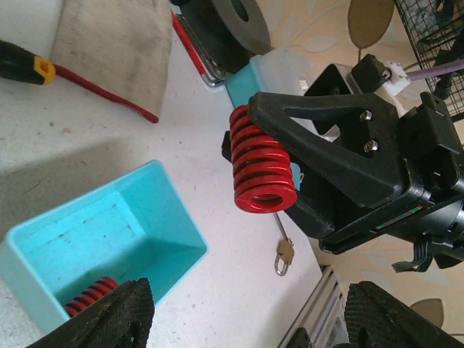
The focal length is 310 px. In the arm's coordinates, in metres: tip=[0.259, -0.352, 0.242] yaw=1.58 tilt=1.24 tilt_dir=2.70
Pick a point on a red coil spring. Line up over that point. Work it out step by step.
Red coil spring: at (264, 185)
Spot straight below the gripper: (0, 346)
Gap right in the picture ≈ 0.003 m
Gap up in the picture ≈ 0.043 m
Picture right, in the arm's axes = (cos(yaw), sin(yaw)) = (cos(1.58), sin(1.58)) = (-0.009, 1.000)
Picture up, in the arm's axes = (-sin(yaw), cos(yaw)) = (-1.000, -0.009)
Move = gap right * picture right + gap up * picture up = 0.003 * (-0.009, 1.000) + 0.043 * (-1.000, -0.009) = (-0.043, 0.003) m
Target = tip + move = (0.259, -0.352) + (-0.043, 0.003) = (0.216, -0.349) m
Length of the move = sqrt((-0.043)^2 + 0.003^2) = 0.043 m
Lined up before the move (within 0.02 m)? 0.043 >= 0.02, so no
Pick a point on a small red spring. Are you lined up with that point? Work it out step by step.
Small red spring: at (106, 285)
Spot straight below the gripper: (0, 346)
Gap right in the picture ≈ 0.049 m
Gap up in the picture ≈ 0.050 m
Picture right, in the arm's axes = (cos(yaw), sin(yaw)) = (cos(1.58), sin(1.58)) = (-0.009, 1.000)
Picture up, in the arm's axes = (-sin(yaw), cos(yaw)) = (-1.000, -0.009)
Move = gap right * picture right + gap up * picture up = 0.049 * (-0.009, 1.000) + 0.050 * (-1.000, -0.009) = (-0.050, 0.049) m
Target = tip + move = (0.259, -0.352) + (-0.050, 0.049) = (0.209, -0.303) m
Length of the move = sqrt((-0.050)^2 + 0.049^2) = 0.070 m
Lined up (within 0.02 m)? 0.070 >= 0.02, so no
